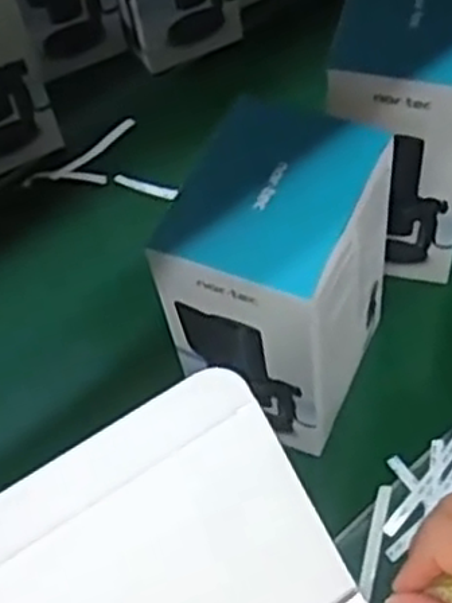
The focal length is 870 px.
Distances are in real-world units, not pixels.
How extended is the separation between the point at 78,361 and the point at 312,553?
48.3 centimetres

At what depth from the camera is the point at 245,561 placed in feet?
1.310

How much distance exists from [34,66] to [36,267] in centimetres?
19.0

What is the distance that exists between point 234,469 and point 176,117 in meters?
0.630

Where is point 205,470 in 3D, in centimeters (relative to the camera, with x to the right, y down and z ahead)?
(-0.9, 7.6, 38.8)

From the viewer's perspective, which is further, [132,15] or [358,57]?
[132,15]

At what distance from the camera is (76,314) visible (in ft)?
2.871

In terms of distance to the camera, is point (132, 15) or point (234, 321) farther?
point (132, 15)

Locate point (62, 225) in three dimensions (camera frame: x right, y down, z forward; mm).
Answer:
(-163, -75, 913)

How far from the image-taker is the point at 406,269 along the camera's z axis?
2.617ft

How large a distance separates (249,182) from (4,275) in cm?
40.4

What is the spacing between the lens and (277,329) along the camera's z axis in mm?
575

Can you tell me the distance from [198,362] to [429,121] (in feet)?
0.821

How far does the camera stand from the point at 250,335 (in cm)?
59.5

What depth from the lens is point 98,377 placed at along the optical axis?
845 millimetres

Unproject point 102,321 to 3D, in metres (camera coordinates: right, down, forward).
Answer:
(-0.118, 0.020, 0.867)

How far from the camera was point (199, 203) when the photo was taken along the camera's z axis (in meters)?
0.574

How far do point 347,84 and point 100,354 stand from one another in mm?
363

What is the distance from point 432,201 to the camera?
2.335 feet

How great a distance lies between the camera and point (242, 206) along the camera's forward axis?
572 mm
